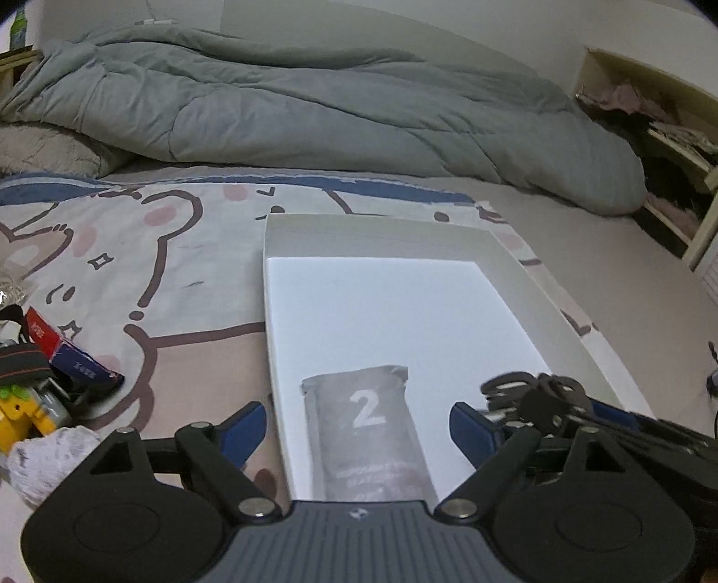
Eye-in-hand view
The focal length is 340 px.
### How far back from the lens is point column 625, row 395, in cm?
I'd estimate 27 centimetres.

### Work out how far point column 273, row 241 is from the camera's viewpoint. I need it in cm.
Maybe 35 centimetres.

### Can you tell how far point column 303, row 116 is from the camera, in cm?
Estimated at 60 centimetres.

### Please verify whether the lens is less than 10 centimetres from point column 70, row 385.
no

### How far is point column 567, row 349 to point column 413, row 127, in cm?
Somewhere around 56 centimetres.

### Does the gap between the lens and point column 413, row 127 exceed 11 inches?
yes

